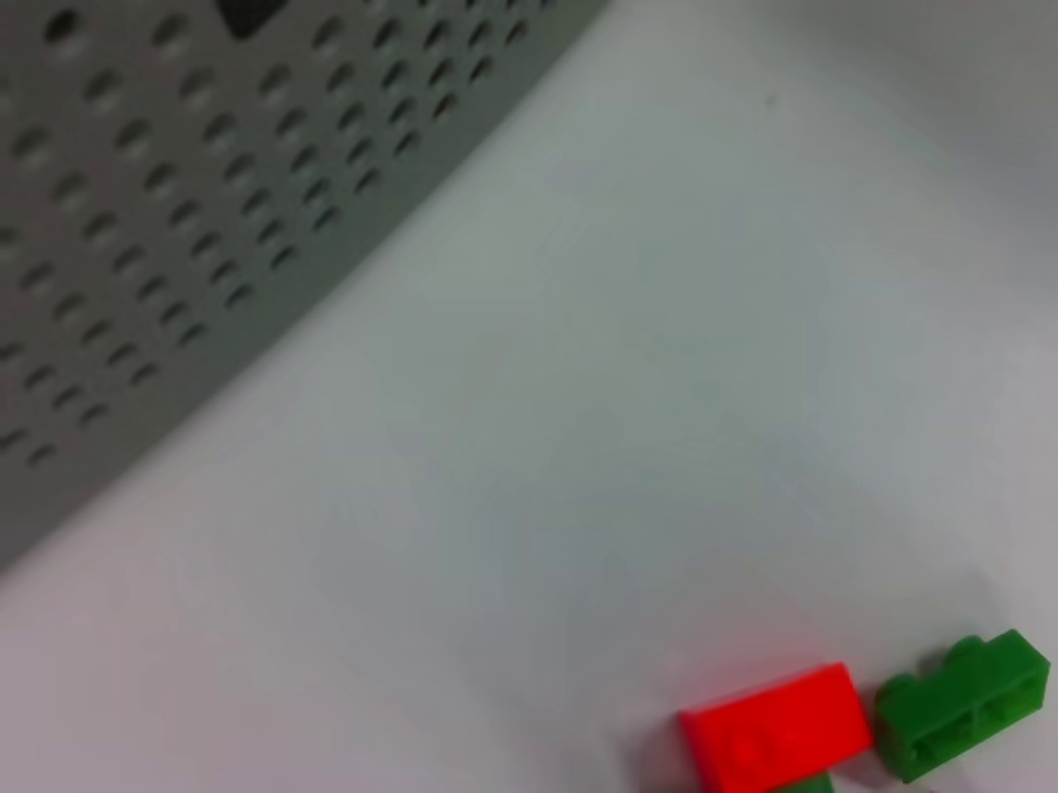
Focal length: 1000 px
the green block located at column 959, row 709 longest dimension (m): 0.034
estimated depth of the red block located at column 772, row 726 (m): 0.178
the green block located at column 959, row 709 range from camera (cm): 18.0
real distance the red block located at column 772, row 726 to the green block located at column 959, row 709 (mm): 34
